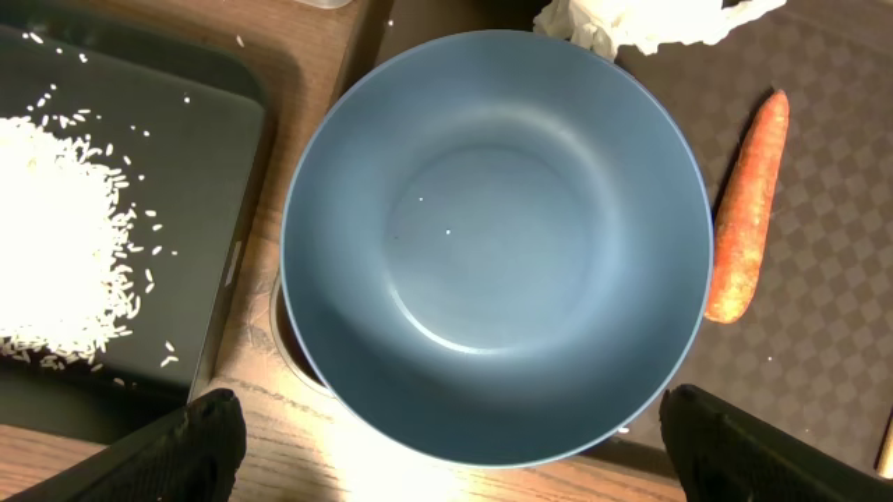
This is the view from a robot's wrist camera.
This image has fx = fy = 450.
If the carrot stays put and the white tissue is nudged sideways toward it, is the white tissue nudged right or left?
right
Seen from the camera, does reaching the carrot from its right put the hand between the white tissue and the carrot?
no
